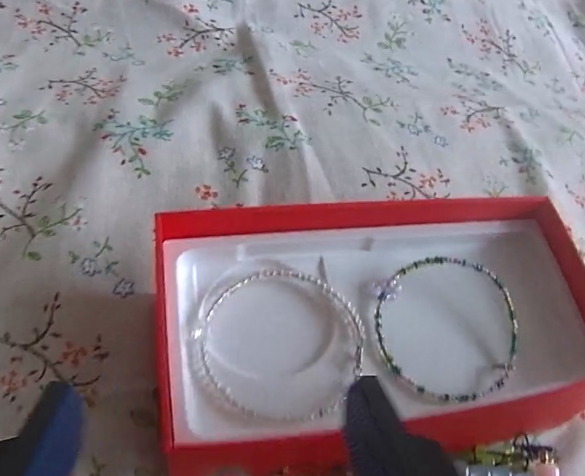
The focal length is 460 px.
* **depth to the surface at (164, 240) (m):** 0.205
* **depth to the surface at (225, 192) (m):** 0.281
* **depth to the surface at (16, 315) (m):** 0.212
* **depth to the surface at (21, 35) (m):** 0.365
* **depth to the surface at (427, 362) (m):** 0.200
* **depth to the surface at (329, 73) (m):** 0.370
